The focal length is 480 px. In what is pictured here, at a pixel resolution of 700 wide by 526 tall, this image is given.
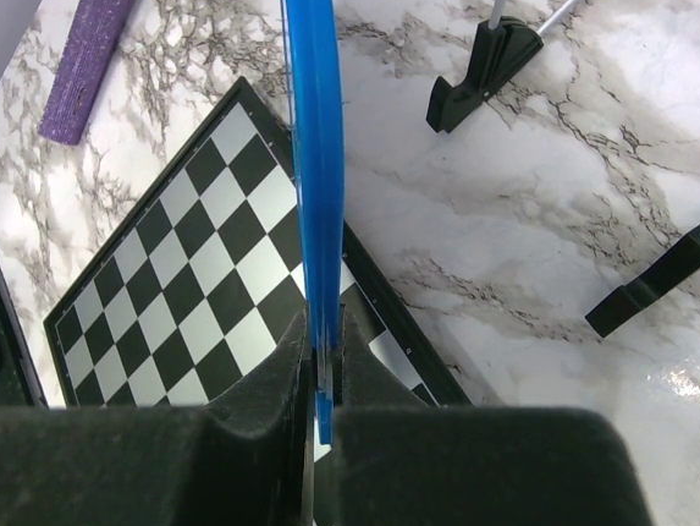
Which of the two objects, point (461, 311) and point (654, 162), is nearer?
point (654, 162)

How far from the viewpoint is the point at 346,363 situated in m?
0.10

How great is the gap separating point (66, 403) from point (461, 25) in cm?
45.0

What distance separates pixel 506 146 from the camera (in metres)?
0.28

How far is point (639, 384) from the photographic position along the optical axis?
0.750 ft

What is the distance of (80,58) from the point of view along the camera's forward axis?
48.6 cm

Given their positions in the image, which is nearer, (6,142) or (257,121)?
(257,121)

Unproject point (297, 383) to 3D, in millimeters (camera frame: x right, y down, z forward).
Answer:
(-10, 23, 91)

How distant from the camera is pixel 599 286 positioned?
243mm

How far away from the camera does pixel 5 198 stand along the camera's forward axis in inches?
23.50

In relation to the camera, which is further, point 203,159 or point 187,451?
point 203,159

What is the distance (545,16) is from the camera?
275mm

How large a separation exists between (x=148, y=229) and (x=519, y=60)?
31.0 cm

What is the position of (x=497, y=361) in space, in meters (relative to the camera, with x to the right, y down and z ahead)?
(0.081, 0.054, 0.264)

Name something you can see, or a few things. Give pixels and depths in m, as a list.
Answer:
- purple cylinder [89,48]: 0.486 m

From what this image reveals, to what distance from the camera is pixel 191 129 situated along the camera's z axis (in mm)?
425

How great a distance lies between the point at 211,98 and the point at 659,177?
0.34 m

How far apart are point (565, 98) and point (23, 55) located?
68.4cm
